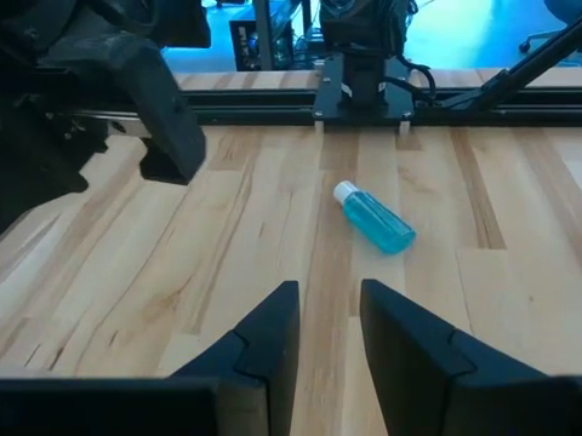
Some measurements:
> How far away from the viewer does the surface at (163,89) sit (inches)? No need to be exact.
Its depth is about 5 in.
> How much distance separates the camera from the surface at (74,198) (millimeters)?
It's 442 mm away.
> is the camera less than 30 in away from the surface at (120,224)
yes
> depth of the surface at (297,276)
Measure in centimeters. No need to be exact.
33 cm.
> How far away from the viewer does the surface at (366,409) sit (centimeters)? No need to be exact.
It's about 24 cm away.
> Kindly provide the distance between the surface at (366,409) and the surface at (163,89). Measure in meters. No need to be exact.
roughly 0.22 m
